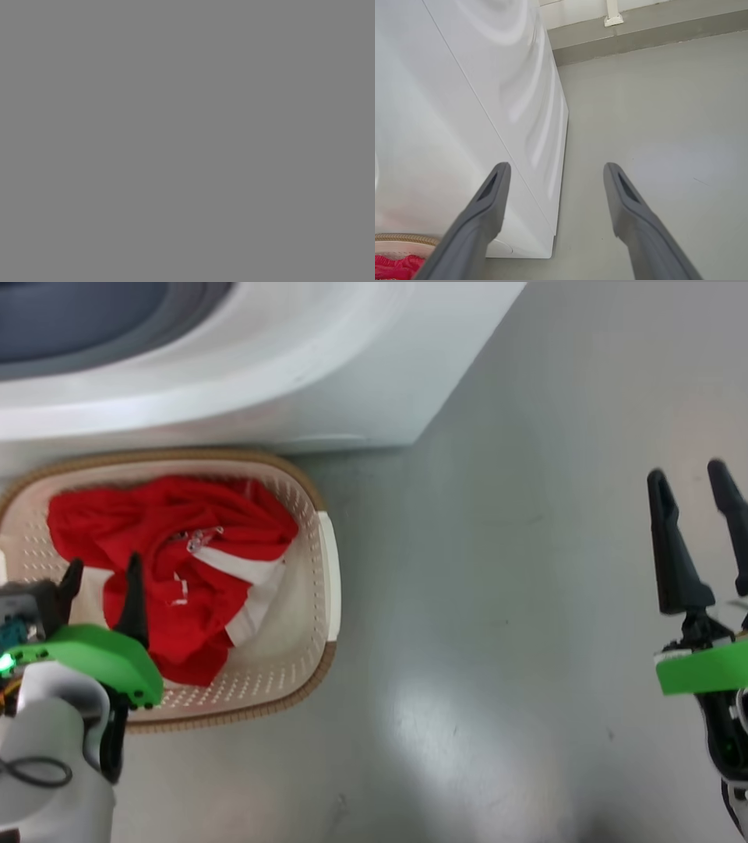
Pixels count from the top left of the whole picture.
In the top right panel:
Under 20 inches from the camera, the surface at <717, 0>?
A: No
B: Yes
A: No
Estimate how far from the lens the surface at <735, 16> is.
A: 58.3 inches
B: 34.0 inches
B: 34.0 inches
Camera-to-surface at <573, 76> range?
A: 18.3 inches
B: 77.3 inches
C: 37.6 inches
C: 37.6 inches
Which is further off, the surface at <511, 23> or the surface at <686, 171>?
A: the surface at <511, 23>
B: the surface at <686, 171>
B: the surface at <686, 171>
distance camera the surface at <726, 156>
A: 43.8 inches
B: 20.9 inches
B: 20.9 inches
